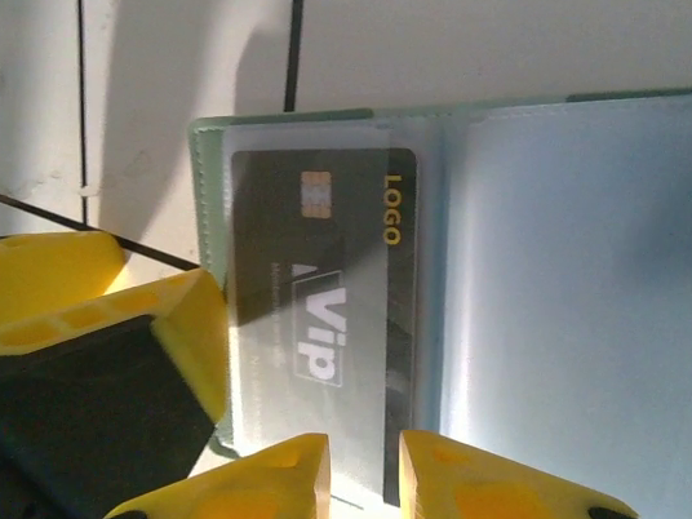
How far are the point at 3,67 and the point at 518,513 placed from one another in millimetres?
258

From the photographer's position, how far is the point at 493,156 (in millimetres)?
99

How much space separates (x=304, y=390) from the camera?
0.452ft

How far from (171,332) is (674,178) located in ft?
0.344

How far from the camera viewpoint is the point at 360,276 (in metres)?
0.120

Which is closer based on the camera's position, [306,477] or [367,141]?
[306,477]

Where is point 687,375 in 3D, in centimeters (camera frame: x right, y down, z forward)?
(5.8, 2.0, 8.5)

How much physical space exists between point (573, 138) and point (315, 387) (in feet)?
0.284

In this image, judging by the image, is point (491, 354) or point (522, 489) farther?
point (491, 354)

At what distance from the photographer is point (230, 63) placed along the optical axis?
14.7cm

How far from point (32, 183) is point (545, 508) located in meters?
0.236

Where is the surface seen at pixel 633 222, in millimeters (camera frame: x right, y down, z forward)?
(49, -6, 87)

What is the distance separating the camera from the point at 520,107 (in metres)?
0.097

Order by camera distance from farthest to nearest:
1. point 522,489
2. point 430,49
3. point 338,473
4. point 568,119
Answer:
point 338,473
point 430,49
point 568,119
point 522,489

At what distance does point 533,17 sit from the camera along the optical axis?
101mm

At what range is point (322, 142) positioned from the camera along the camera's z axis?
12.1 cm

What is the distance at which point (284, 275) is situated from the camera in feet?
0.437

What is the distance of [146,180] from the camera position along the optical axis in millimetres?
177

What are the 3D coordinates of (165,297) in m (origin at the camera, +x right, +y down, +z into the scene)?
(-0.045, 0.010, 0.128)

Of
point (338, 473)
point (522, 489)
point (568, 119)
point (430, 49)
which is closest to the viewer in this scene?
point (522, 489)

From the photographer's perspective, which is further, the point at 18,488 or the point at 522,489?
the point at 18,488

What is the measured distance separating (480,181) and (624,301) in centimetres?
3.4

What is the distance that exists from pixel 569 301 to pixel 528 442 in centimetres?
3.2
